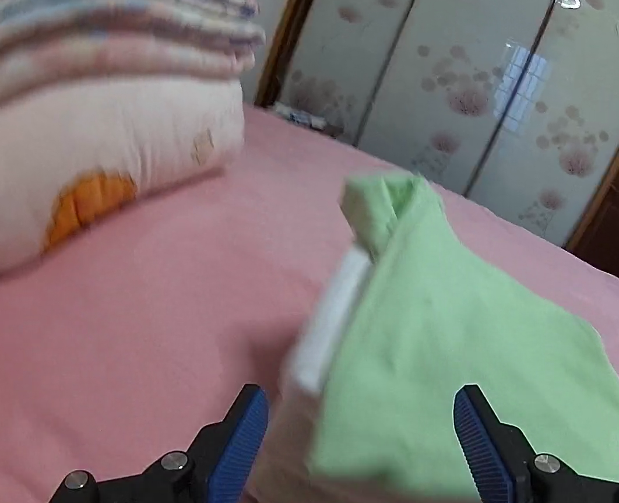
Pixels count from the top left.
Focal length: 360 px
Q: What depth does the camera see point (x=104, y=74) at? Roughly is fine. Say it as you would aloud.
A: Seventeen inches.
Q: Can you tell if point (x=566, y=120) is closer to the camera than point (x=562, y=479)?
A: No.
Q: What distance separates point (x=88, y=393) from the camera? Roughly is fine. Say it as you would aloud.
A: Eleven inches.
Q: the depth at point (x=609, y=249)? Roughly is fine. Say it as you would aloud.
A: Eighty-one inches.
Q: Estimate the distance between the camera and point (x=366, y=476). Roughly is fine. Say it as you would aloud.
A: Five inches.
